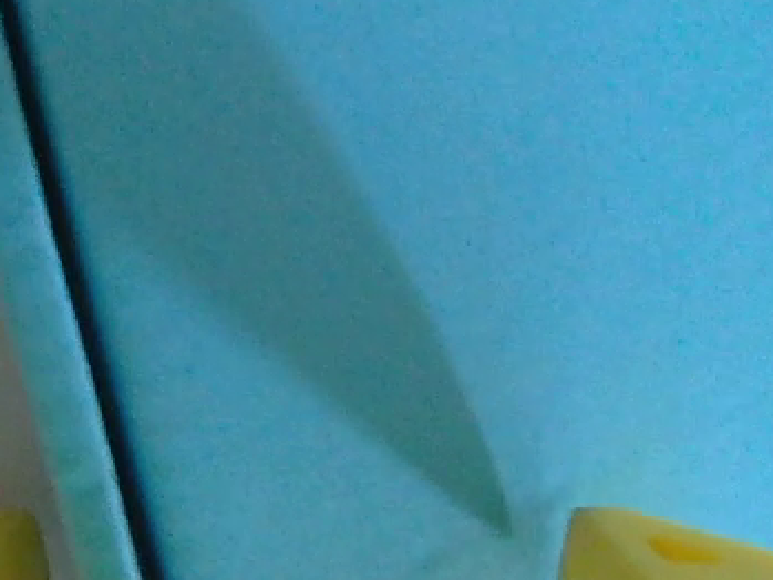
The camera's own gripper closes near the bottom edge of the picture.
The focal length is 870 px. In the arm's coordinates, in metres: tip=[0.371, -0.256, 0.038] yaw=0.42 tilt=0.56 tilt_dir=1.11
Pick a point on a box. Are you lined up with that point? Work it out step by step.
Box: at (477, 133)
Where the gripper would land: (285, 537)
Error right in the image ≈ 0.024 m
Error up in the image ≈ 0.045 m
Image right, in the arm's axes = (cos(yaw), sin(yaw)) = (cos(0.42), sin(0.42)) = (0.913, 0.408)
Image up, in the arm's axes = (-sin(yaw), cos(yaw)) = (-0.408, 0.913)
Move = error right · image right + error up · image up = 0.024 · (0.913, 0.408) + 0.045 · (-0.408, 0.913) = (0.004, 0.051) m
New position = tip + move = (0.371, -0.256) + (0.004, 0.051) = (0.375, -0.205) m
Length of the move = √(0.004² + 0.051²) = 0.051 m
Lined up (within 0.02 m)? 0.051 ≥ 0.02, so no
